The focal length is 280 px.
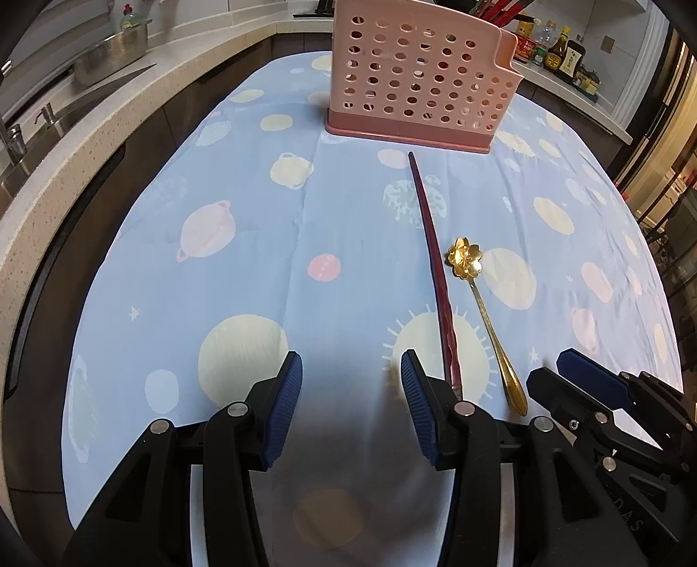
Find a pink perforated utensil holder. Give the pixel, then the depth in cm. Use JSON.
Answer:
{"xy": [417, 79], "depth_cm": 18.3}

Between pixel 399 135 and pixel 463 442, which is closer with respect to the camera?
pixel 463 442

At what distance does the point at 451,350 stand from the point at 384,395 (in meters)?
0.05

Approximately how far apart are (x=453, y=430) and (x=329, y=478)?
74 mm

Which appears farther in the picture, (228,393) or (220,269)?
(220,269)

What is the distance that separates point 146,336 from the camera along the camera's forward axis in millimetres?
130

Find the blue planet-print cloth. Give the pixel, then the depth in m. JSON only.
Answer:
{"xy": [242, 208], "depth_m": 0.180}

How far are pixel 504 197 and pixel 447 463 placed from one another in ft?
0.77

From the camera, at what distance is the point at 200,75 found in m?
0.30

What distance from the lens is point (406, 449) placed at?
117 mm

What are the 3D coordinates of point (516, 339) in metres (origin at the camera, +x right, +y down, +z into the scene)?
(0.108, 0.036, 0.151)

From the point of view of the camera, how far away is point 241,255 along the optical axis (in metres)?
0.16

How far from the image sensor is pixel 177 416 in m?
0.11

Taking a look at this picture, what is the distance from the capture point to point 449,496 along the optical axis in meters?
0.10

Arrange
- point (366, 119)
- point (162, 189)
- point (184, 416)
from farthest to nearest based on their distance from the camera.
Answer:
point (366, 119) → point (162, 189) → point (184, 416)

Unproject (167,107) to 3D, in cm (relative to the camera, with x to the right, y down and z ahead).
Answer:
(-25.9, -25.1, 27.0)

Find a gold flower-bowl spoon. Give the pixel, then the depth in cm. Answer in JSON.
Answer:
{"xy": [481, 307], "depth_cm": 16.1}

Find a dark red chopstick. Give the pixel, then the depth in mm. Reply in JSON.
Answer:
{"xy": [432, 253], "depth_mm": 174}

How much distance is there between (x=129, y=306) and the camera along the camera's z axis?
0.453 feet

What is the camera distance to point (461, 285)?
0.548 ft

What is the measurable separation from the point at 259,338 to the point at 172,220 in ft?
0.39
